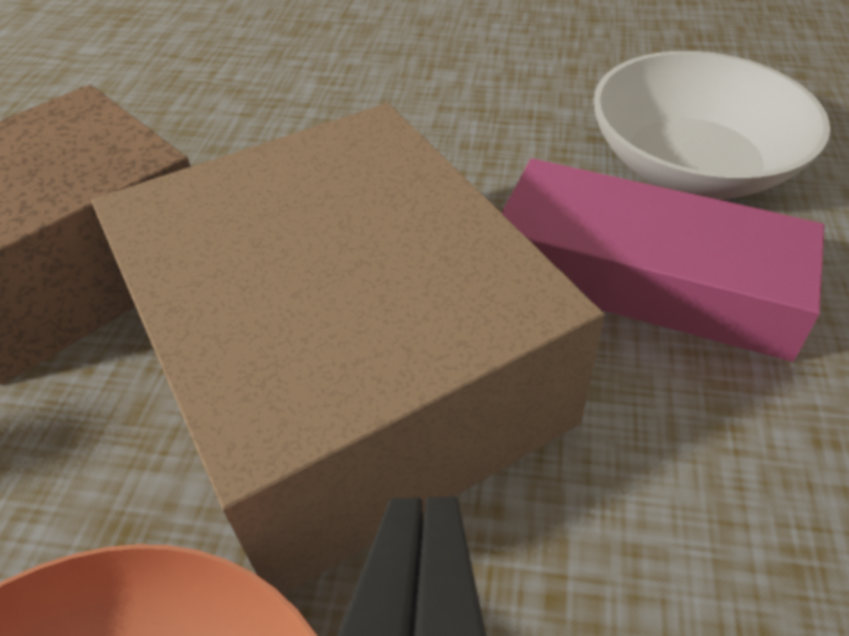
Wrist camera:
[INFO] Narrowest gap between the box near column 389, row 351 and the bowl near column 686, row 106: 0.128 m
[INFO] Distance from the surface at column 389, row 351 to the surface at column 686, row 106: 0.354 m
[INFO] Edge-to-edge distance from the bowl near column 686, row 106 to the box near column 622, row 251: 0.017 m
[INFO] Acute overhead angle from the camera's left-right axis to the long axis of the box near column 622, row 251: 23 degrees
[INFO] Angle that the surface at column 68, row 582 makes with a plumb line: 11 degrees
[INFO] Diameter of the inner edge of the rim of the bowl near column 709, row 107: 0.142 m
